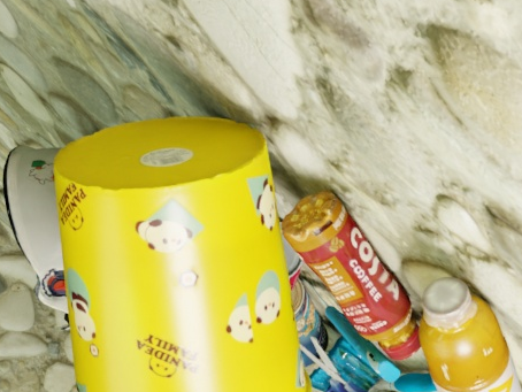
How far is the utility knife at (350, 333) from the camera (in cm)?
107.7
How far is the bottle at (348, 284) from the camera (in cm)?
94.4
